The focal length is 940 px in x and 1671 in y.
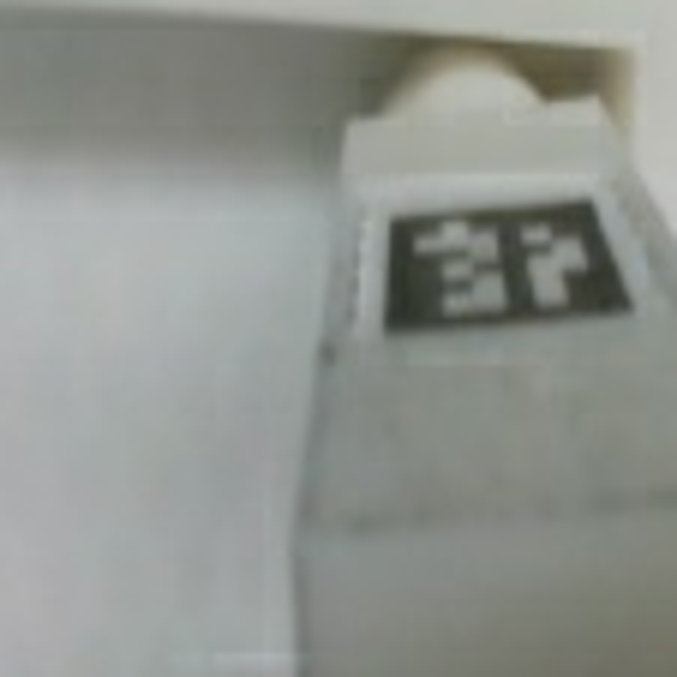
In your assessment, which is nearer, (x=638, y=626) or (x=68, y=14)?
(x=638, y=626)

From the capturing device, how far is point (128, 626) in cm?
15.5

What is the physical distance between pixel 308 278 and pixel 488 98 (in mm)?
37

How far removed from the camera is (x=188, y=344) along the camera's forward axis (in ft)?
0.481

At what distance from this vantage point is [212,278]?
5.70 inches

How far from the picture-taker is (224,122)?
14.0cm

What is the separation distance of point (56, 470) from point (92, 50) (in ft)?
0.121

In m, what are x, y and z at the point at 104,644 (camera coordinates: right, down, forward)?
(-0.036, 0.027, 0.156)

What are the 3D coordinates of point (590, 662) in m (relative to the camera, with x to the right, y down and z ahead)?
(0.018, 0.013, 0.065)

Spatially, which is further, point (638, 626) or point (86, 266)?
point (86, 266)

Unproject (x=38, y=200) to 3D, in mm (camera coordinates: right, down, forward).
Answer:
(-43, -11, 144)

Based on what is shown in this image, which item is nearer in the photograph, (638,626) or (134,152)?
(638,626)

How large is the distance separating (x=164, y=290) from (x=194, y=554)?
24mm

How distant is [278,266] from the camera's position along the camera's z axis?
144 millimetres

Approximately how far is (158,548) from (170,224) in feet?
0.096

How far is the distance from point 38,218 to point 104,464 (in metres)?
0.023

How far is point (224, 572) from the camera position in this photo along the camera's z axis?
153 millimetres

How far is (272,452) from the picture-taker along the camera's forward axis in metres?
0.149

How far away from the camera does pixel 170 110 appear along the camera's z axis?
5.53 inches

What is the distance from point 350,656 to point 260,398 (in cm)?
8.3

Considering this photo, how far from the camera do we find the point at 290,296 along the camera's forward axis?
14.4cm
